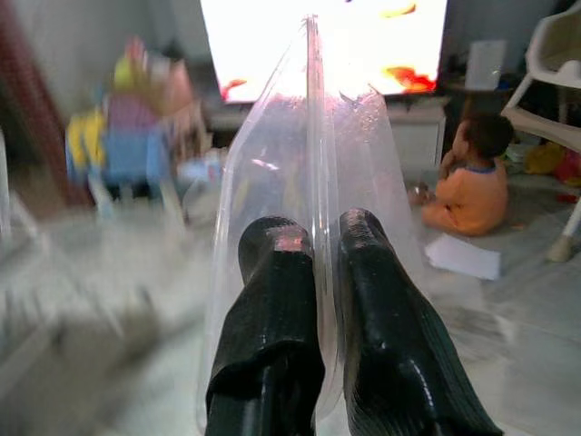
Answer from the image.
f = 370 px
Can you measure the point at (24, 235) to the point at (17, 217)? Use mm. 50 mm
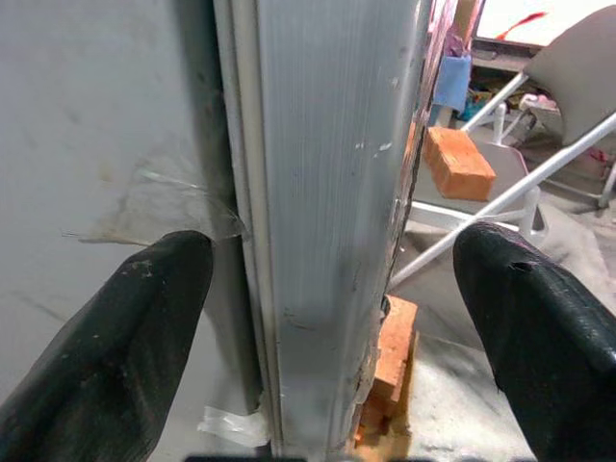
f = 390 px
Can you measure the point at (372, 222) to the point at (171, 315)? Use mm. 49 mm
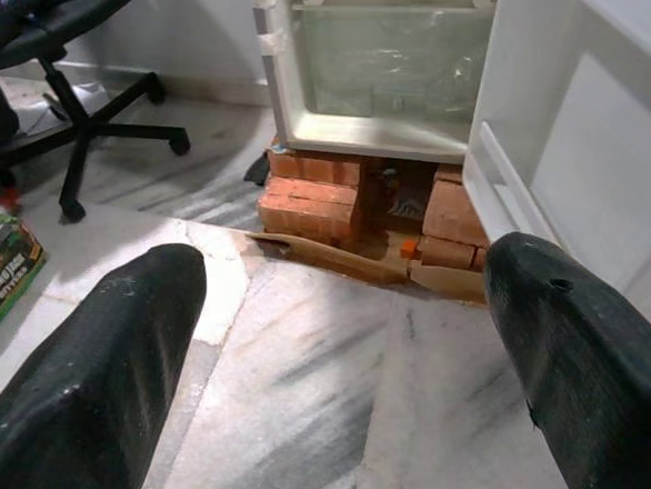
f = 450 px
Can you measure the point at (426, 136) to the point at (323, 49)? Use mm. 251 mm
